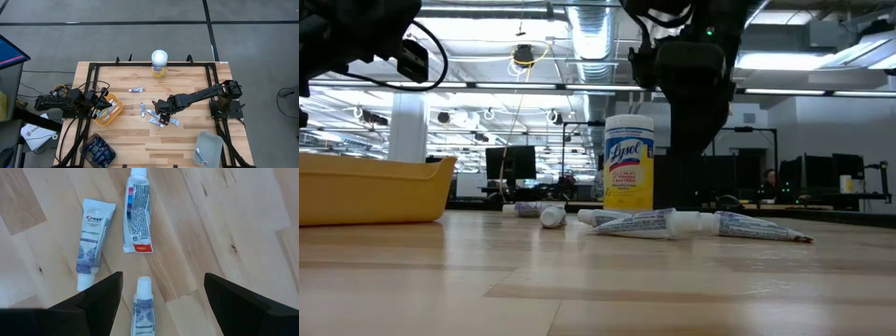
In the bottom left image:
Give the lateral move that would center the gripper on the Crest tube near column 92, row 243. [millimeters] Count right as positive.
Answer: -71
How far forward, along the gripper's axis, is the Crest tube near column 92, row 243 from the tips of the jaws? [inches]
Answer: 2.2
